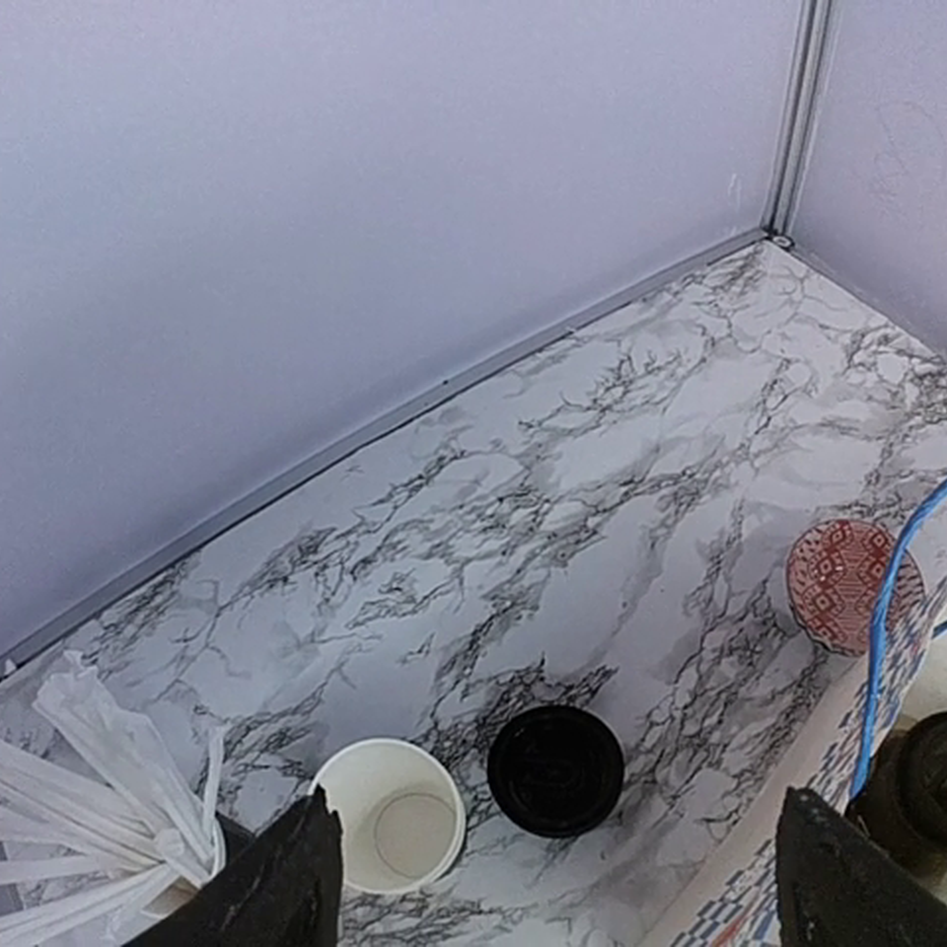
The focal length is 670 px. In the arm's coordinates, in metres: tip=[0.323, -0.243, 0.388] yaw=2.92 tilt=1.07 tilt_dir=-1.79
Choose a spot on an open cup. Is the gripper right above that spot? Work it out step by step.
Open cup: at (391, 837)
Spot straight below the gripper: (563, 895)
Error right in the image ≈ -0.117 m
Error up in the image ≈ 0.037 m
Image right, in the arm's axes = (cos(yaw), sin(yaw)) = (cos(2.92), sin(2.92)) = (-0.976, 0.220)
Image up, in the arm's axes = (-sin(yaw), cos(yaw)) = (-0.220, -0.976)
Move = error right × image right + error up × image up = -0.117 × (-0.976, 0.220) + 0.037 × (-0.220, -0.976) = (0.106, -0.062) m
Target = tip + move = (0.323, -0.243) + (0.106, -0.062) = (0.429, -0.305) m
Length of the move = √(0.106² + (-0.062)²) = 0.123 m
Lined up (within 0.02 m)? 0.123 ≥ 0.02, so no
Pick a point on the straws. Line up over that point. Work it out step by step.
Straws: at (66, 811)
Spot straight below the gripper: (563, 895)
Error right in the image ≈ -0.288 m
Error up in the image ≈ 0.007 m
Image right, in the arm's axes = (cos(yaw), sin(yaw)) = (cos(2.92), sin(2.92)) = (-0.976, 0.220)
Image up, in the arm's axes = (-sin(yaw), cos(yaw)) = (-0.220, -0.976)
Move = error right × image right + error up × image up = -0.288 × (-0.976, 0.220) + 0.007 × (-0.220, -0.976) = (0.280, -0.070) m
Target = tip + move = (0.323, -0.243) + (0.280, -0.070) = (0.603, -0.313) m
Length of the move = √(0.280² + (-0.070)²) = 0.289 m
Lined up to begin with (within 0.02 m)? 0.289 ≥ 0.02, so no
